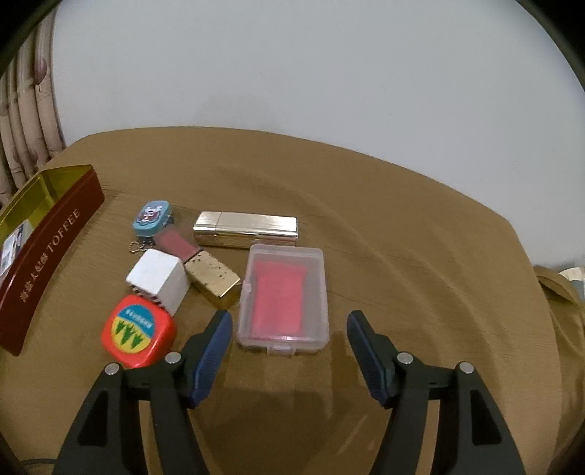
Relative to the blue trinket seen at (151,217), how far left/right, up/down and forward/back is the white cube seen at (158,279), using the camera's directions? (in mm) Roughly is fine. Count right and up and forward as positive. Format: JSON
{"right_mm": 39, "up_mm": -45, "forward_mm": -46}
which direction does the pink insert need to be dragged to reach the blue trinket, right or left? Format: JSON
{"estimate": "left"}
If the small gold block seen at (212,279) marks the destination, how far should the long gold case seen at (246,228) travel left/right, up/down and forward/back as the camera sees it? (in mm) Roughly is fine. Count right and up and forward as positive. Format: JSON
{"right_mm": -16, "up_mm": -35, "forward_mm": -33}
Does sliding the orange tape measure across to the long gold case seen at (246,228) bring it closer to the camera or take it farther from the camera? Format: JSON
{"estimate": "farther"}
